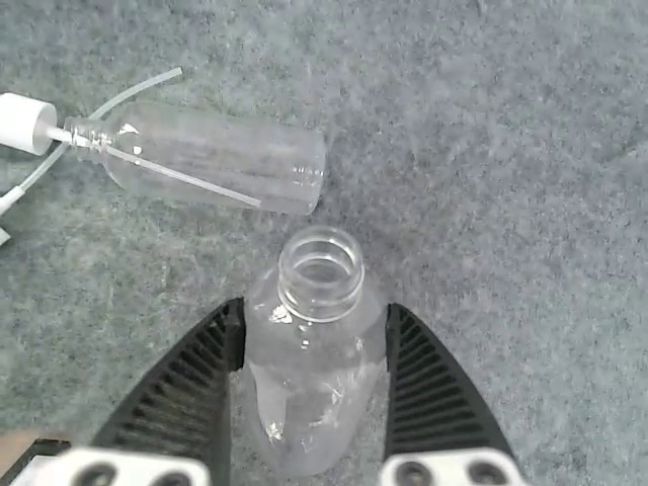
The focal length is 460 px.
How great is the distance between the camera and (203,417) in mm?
92

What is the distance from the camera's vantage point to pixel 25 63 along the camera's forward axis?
21.4 cm

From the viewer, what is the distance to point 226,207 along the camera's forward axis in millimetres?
238

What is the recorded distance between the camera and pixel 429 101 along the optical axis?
0.28 metres

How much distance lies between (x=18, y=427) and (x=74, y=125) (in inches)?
5.41

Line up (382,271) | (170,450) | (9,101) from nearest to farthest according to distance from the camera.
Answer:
1. (170,450)
2. (9,101)
3. (382,271)

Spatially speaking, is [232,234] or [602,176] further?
[602,176]

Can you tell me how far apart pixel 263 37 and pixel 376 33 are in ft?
0.23

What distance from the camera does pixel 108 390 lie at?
0.21 metres

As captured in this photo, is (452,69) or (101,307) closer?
(101,307)

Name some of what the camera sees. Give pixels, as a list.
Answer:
- open-necked bottle (315,404)

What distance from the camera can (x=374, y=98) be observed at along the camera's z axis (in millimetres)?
273

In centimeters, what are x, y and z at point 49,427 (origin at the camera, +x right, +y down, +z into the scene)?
(-12.6, 8.2, 20.3)

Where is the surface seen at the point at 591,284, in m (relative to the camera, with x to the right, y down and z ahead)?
(0.178, 0.028, 0.316)

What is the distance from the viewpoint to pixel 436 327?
272mm

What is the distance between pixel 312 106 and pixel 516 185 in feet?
0.48

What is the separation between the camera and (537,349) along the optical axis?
29.5 centimetres

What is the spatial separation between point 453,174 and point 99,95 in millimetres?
201
